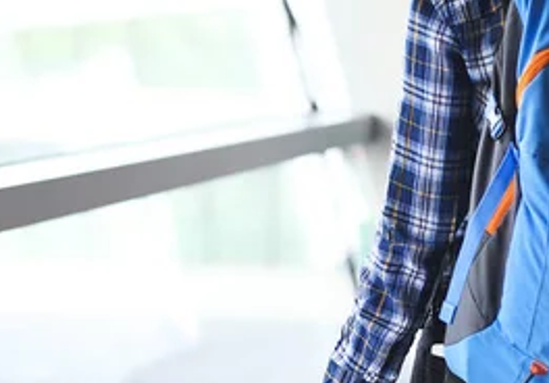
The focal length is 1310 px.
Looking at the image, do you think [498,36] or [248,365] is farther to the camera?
[248,365]

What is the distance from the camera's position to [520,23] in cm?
132

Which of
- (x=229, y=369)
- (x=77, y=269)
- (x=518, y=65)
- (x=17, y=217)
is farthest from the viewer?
(x=229, y=369)

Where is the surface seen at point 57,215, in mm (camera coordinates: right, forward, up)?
(-337, 2041, -37)

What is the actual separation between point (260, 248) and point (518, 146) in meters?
1.86

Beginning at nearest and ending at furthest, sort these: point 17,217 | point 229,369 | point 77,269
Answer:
point 17,217
point 77,269
point 229,369

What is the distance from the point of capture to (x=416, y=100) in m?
1.38

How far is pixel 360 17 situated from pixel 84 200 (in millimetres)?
1274

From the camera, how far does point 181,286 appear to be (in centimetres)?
286

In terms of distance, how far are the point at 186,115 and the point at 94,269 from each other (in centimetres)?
51

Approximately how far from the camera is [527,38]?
4.28ft

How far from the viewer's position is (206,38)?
3.08 meters

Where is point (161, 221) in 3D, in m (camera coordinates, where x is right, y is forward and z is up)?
(-0.24, 2.78, -0.06)

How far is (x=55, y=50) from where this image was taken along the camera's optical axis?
8.35ft

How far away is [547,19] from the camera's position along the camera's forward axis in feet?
4.28

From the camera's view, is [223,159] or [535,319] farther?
[223,159]

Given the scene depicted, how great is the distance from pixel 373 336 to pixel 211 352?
5.05ft

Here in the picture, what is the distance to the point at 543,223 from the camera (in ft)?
4.33

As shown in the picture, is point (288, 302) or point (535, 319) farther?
point (288, 302)

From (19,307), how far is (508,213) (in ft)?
4.03

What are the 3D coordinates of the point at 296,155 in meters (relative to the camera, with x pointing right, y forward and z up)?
(0.05, 2.92, 0.08)

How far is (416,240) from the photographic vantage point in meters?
1.40

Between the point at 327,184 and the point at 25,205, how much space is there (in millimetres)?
1522
